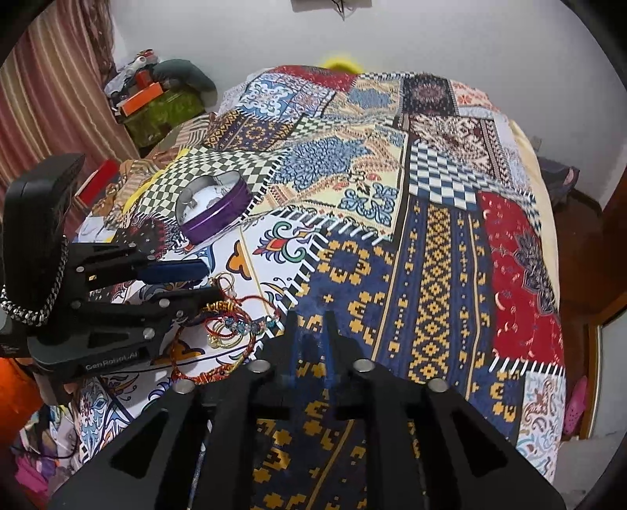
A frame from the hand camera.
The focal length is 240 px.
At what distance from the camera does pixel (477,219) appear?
About 8.1 in
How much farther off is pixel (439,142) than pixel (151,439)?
About 11.3 in
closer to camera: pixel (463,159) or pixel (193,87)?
Pixel (463,159)
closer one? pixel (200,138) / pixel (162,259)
Pixel (162,259)
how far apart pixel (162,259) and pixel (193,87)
About 64.7 in
